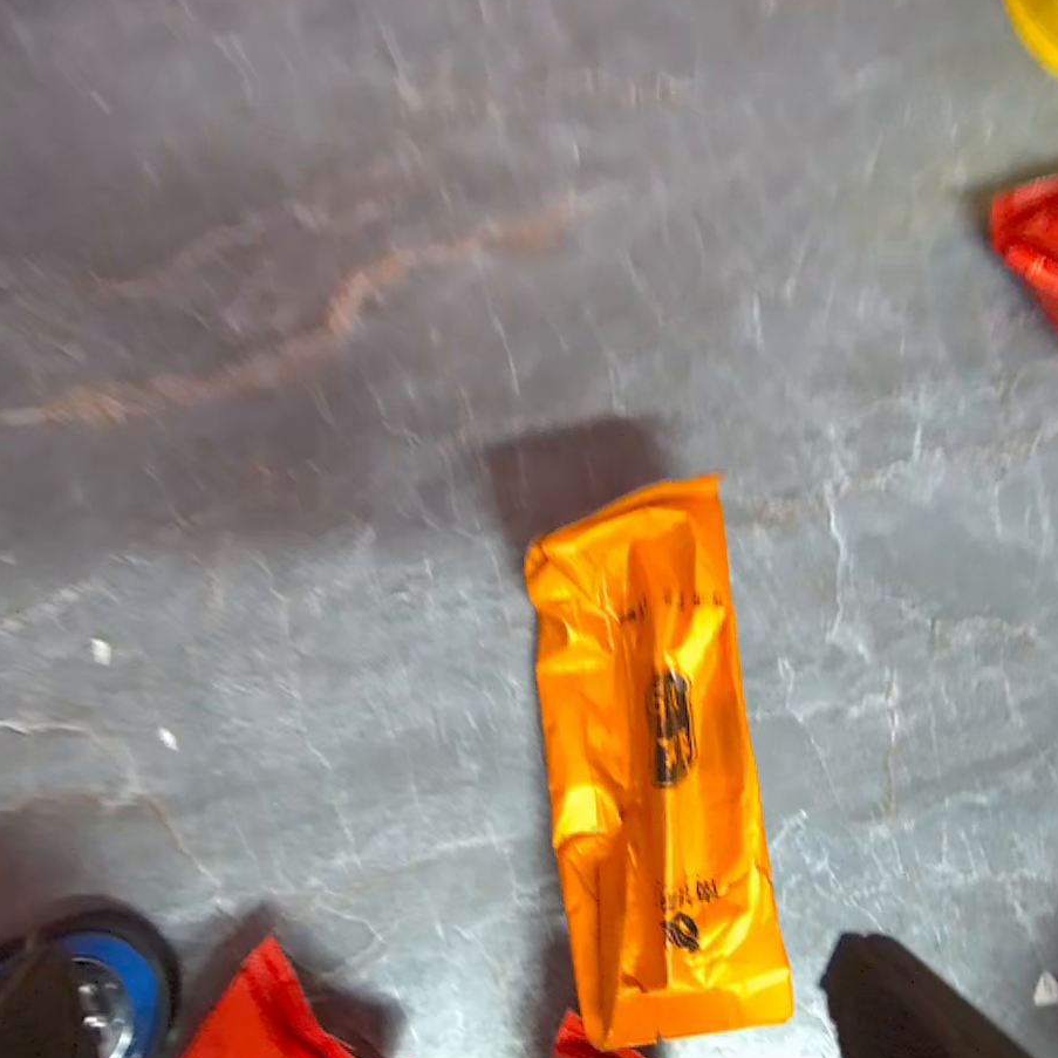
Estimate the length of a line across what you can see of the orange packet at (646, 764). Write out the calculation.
Physical size ≈ 5.3 cm
Edges: (548, 779), (750, 749)
Size in the image = √((750 - 548)² + (779 - 749)²) = 204 px
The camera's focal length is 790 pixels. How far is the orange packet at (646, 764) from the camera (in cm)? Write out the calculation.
Distance = focal length · physical size / size in the image = 790 · 5.3 / 204 = 20.5 cm
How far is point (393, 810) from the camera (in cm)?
22.0
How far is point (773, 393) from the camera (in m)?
0.243
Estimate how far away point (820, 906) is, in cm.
23.0
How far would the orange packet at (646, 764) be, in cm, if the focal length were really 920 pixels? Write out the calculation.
Distance = focal length · physical size / size in the image = 920 · 5.3 / 204 = 23.9 cm
